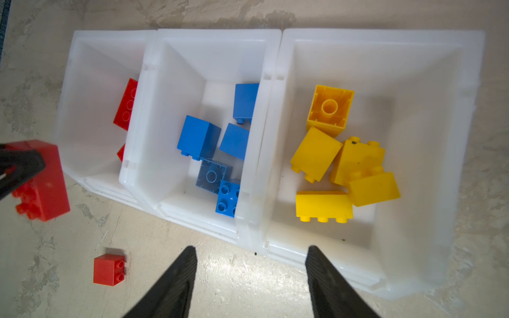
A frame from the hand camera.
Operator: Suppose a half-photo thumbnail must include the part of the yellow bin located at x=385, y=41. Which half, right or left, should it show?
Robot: right
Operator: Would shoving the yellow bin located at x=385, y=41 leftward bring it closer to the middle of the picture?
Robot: yes
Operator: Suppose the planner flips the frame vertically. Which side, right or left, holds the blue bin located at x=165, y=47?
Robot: left
